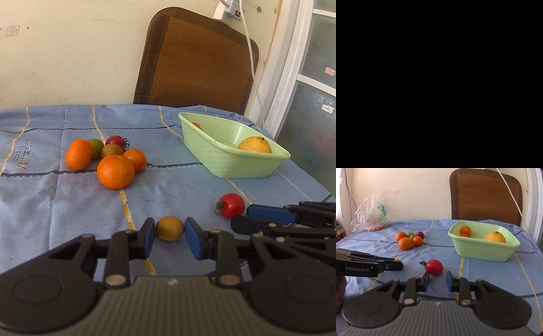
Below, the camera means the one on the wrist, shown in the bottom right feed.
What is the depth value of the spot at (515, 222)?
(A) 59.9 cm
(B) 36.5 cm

B

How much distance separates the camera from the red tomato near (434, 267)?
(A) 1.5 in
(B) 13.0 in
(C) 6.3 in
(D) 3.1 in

C

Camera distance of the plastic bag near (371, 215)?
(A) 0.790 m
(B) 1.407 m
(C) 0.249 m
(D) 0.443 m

D

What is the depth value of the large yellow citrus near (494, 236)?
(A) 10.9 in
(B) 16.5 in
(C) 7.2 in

C

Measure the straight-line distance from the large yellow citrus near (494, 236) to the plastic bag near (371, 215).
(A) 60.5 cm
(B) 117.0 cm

A

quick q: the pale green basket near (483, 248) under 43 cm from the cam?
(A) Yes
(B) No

A

